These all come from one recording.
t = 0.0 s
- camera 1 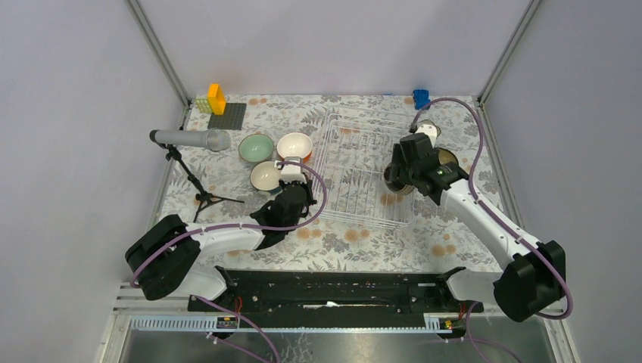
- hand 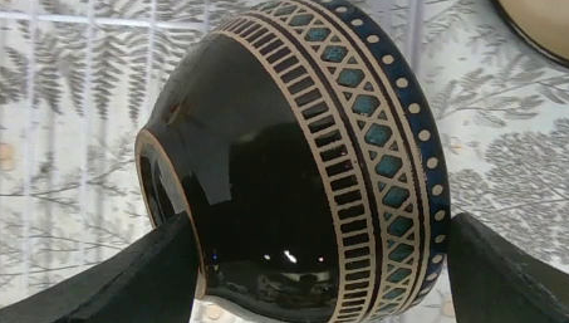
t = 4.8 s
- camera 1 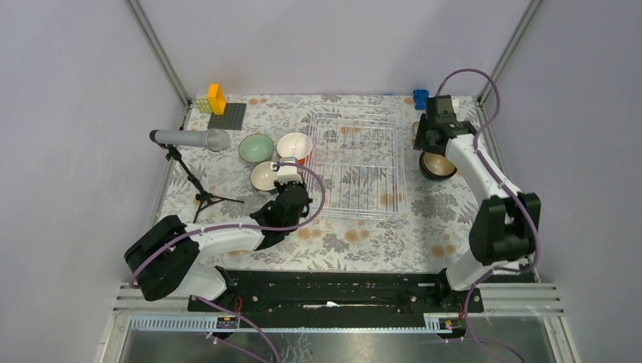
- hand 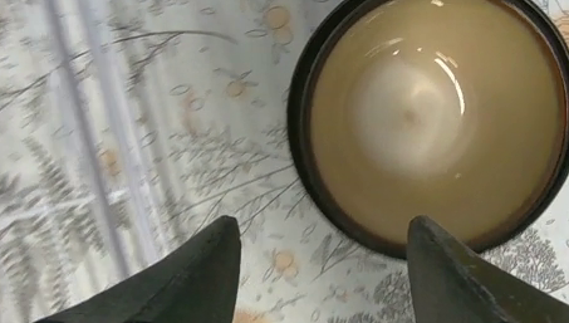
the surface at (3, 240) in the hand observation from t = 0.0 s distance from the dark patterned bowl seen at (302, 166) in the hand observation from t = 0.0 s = 0.258m
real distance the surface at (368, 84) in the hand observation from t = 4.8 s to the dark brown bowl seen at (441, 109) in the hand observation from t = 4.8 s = 0.041m
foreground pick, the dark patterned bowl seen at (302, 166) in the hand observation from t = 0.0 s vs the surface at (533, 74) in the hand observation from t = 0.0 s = The dark patterned bowl seen at (302, 166) in the hand observation from t = 0.0 s
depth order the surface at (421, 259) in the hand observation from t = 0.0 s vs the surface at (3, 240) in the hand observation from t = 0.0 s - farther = The surface at (3, 240) in the hand observation from t = 0.0 s
